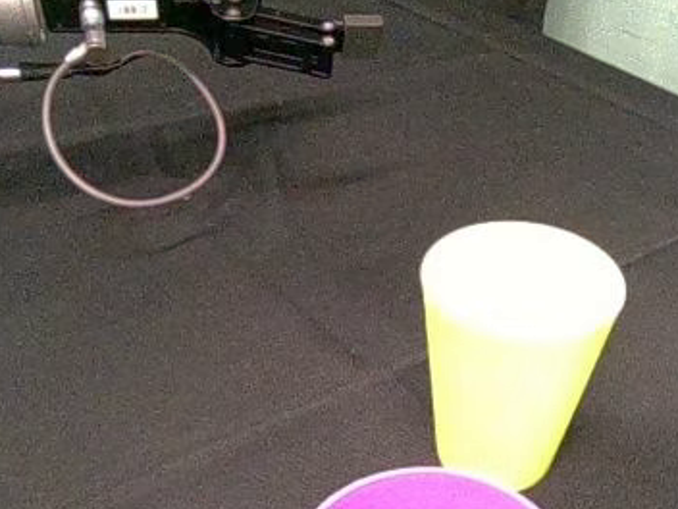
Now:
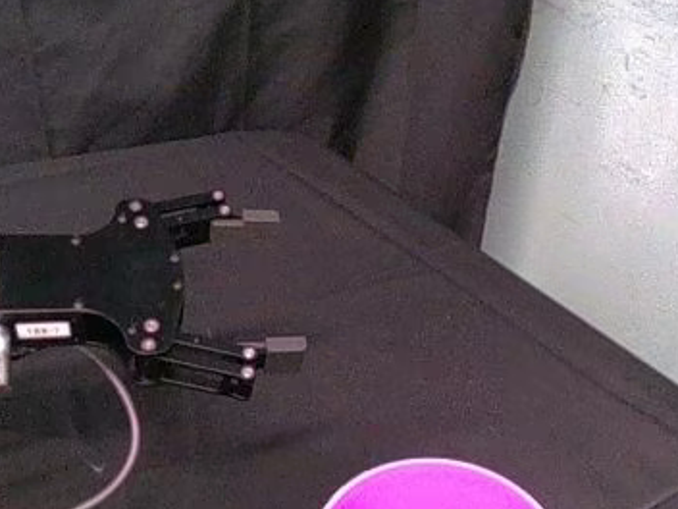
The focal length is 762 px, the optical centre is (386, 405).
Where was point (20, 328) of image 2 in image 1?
[111, 6]
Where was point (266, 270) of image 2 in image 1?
hidden
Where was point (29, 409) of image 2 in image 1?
[117, 159]
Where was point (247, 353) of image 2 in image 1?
[326, 26]
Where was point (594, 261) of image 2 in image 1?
[658, 77]
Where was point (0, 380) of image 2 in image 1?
[98, 46]
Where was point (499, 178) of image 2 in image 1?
[557, 5]
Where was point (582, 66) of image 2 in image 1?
out of view
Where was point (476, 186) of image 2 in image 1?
out of view
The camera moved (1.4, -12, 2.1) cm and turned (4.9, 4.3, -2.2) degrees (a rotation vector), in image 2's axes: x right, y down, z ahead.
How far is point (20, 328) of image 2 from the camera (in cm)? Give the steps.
In image 1: (111, 6)
Lens distortion: small
Corrected for the turn = (111, 6) rotated by (-4.9, -4.3, 2.2) degrees = (72, 65)
Disparity in y = 65 - 328 = -263 px
Pixels from centre = 65 - 405 = -340 px
Depth = (focal length · move down - pixels from centre · move ahead) / disparity = (762 · (-12) - (-340) · 2.1) / (-263) = (-9144 - (-714)) / (-263) = -8430 / (-263) = 32.1 cm
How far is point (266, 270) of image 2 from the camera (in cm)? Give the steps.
In image 1: hidden, so can't triangulate
Depth by eye ≈ 58.5 cm
